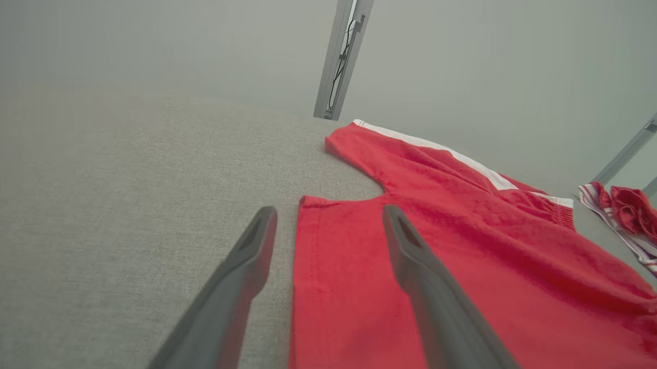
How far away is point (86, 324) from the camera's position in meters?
0.135

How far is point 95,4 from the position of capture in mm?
520

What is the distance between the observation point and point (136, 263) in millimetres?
164

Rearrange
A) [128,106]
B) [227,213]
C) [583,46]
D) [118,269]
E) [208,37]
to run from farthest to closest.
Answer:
[583,46]
[208,37]
[128,106]
[227,213]
[118,269]

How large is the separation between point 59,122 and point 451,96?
30.64 inches

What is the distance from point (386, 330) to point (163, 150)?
244mm

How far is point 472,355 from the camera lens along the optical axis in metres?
0.054

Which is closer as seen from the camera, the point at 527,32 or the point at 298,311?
the point at 298,311

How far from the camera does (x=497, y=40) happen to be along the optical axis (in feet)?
2.081

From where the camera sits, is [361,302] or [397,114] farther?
[397,114]

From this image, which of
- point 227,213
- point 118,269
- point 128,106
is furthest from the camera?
point 128,106

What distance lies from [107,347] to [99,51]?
2.334ft

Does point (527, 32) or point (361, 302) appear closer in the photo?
point (361, 302)

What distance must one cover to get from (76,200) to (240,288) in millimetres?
196

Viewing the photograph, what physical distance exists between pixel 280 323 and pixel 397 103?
675mm

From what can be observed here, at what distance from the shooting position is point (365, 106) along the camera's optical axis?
724 mm

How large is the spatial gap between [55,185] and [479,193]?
1.196 ft

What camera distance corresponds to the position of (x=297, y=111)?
0.704 metres

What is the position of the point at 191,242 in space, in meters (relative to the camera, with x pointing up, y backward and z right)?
(-0.040, -0.183, -0.092)

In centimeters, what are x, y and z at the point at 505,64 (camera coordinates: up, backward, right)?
(31.3, -66.9, 45.8)

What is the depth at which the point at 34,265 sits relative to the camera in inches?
5.85

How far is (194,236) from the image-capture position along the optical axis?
187mm

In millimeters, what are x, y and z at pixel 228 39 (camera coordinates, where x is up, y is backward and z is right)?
(322, -586, -223)
